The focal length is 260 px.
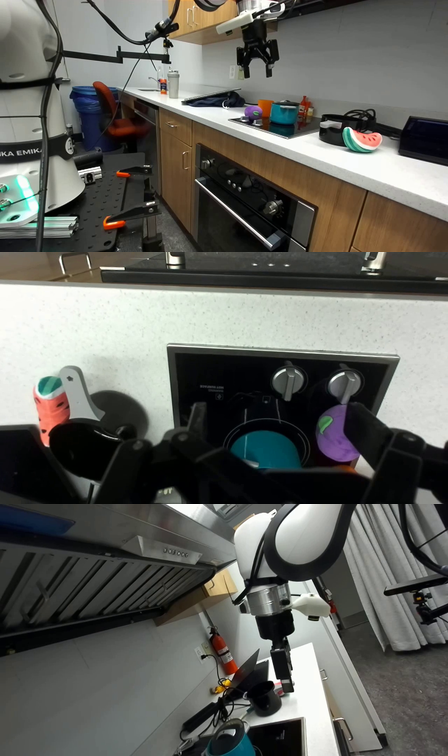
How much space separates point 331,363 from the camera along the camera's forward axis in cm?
33.8

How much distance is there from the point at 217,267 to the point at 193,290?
20.0cm

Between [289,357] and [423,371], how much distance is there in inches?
6.97

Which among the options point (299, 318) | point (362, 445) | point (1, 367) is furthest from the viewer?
point (1, 367)

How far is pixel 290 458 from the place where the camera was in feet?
1.156

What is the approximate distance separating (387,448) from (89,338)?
0.362m

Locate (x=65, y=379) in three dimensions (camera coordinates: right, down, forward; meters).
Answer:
(-0.186, 0.002, 0.298)

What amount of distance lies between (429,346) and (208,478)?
0.355 metres

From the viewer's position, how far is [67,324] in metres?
0.341

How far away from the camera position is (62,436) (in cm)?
33.1

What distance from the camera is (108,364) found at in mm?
368

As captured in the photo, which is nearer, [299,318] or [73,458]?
[299,318]

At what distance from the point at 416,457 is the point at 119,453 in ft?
0.371

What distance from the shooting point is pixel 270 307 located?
1.030 feet

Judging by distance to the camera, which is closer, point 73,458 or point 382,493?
point 382,493

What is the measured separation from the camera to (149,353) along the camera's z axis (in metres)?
0.355

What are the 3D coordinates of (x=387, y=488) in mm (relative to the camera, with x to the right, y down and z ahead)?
(48, 32, 76)

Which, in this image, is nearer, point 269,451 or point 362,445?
point 362,445

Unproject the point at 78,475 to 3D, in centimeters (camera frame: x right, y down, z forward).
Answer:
(-21.0, 13.9, 36.8)

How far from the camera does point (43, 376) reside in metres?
0.388

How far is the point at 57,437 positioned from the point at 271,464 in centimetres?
27.8

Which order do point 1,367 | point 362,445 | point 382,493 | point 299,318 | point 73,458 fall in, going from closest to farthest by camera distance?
point 382,493, point 362,445, point 299,318, point 73,458, point 1,367

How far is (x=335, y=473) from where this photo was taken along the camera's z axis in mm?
94
